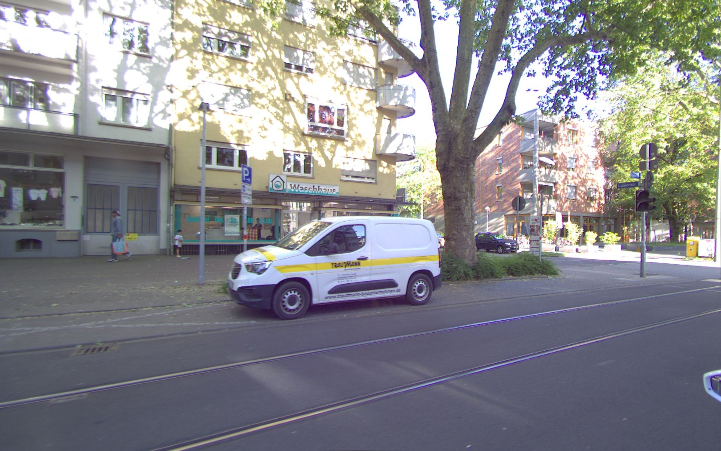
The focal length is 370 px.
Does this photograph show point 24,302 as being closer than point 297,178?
Yes

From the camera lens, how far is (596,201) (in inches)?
1716

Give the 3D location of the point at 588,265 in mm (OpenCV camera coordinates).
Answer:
(9994, 1589, 16389)

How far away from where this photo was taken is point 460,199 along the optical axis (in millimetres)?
11164

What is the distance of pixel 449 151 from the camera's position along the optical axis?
1112 cm

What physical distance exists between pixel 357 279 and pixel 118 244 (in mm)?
11440

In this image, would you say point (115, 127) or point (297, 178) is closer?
point (115, 127)

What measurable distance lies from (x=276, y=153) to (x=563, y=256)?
1708 centimetres

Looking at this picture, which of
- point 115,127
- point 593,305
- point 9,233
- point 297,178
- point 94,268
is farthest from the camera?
point 297,178

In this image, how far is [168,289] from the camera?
873 centimetres

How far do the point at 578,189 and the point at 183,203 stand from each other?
41.1m

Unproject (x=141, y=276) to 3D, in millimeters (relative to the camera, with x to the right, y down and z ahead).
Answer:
(-6447, 1350, 10726)

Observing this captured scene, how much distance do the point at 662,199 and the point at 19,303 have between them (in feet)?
169

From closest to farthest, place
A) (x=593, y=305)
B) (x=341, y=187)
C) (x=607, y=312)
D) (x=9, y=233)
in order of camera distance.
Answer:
(x=607, y=312) < (x=593, y=305) < (x=9, y=233) < (x=341, y=187)

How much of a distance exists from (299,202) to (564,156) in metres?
31.6

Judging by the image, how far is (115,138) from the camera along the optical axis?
14737mm

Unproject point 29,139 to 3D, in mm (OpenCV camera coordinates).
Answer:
(-13029, -3318, 14427)

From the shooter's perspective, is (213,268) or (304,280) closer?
(304,280)

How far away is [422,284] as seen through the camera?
25.8 ft

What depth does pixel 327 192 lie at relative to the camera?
795 inches

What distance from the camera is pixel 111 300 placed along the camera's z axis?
7.50 m

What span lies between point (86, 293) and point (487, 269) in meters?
10.6

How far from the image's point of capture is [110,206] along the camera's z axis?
16235 mm
